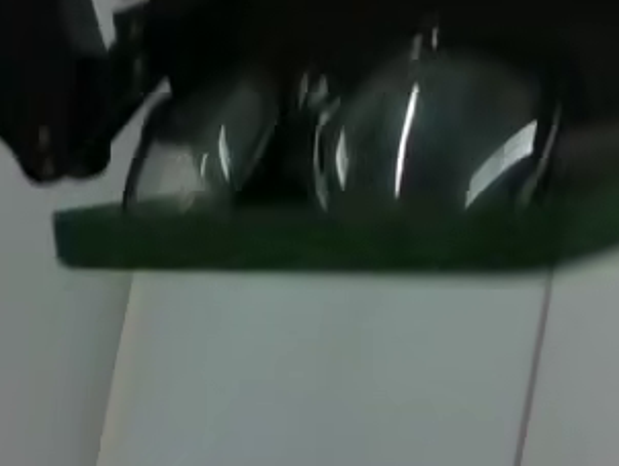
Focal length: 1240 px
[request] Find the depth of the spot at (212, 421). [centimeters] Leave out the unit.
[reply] 80.8
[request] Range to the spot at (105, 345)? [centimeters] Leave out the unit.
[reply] 90.9
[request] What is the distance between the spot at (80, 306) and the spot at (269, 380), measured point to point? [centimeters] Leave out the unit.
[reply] 19.5
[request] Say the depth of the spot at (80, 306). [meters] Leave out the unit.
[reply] 0.895
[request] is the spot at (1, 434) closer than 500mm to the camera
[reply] No
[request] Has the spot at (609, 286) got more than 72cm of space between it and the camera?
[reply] No
